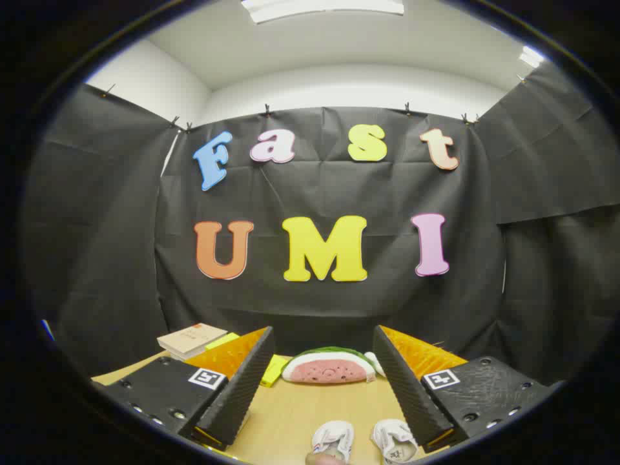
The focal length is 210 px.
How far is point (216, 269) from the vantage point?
92.6cm

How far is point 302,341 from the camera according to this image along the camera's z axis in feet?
2.645

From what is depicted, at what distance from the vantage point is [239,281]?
90.0cm

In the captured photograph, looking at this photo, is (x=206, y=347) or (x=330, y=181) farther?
(x=330, y=181)

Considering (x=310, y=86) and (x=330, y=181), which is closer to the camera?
(x=330, y=181)

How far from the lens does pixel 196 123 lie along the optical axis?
1283 millimetres

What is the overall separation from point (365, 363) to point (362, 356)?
0.095ft

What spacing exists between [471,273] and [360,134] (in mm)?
949

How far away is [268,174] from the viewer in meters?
0.960

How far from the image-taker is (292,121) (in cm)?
100.6

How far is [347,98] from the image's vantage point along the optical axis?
1.057 metres

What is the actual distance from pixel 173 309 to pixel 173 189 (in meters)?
0.781

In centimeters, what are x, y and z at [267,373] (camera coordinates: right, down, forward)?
(-15.5, 52.2, 51.4)

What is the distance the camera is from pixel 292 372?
50.0cm

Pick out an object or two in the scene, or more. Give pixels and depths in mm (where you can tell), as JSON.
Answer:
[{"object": "worktop", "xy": [312, 407]}, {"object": "watermelon-slice toy", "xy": [329, 367], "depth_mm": 497}, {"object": "book", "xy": [191, 339], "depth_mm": 597}]

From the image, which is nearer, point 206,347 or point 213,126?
point 206,347

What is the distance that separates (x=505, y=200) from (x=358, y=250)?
0.786 metres

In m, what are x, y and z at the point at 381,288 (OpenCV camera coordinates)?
(0.291, 0.265, 0.796)
